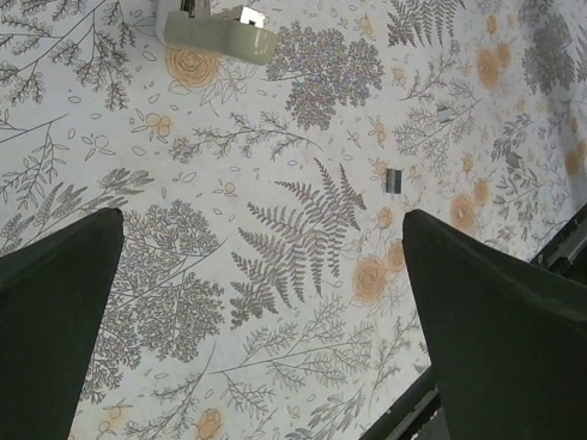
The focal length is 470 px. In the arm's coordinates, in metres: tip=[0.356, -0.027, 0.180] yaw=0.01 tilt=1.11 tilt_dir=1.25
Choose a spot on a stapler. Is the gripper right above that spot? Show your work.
Stapler: at (233, 32)
Going straight down, the gripper lands at: (113, 219)
Gap right in the image ~ 0.020 m
Gap up in the image ~ 0.085 m
Image right, in the arm's axes = (cos(yaw), sin(yaw)) = (cos(0.01), sin(0.01)) = (1.000, 0.010)
Image up, in the arm's axes = (-sin(yaw), cos(yaw)) = (-0.010, 1.000)
Move = gap right * image right + gap up * image up = 0.020 * (1.000, 0.010) + 0.085 * (-0.010, 1.000) = (0.019, 0.085) m
New position = tip + move = (0.356, -0.027) + (0.019, 0.085) = (0.375, 0.058) m
Length of the move = sqrt(0.019**2 + 0.085**2) = 0.087 m
Lined up (within 0.02 m)? 0.087 >= 0.02, so no
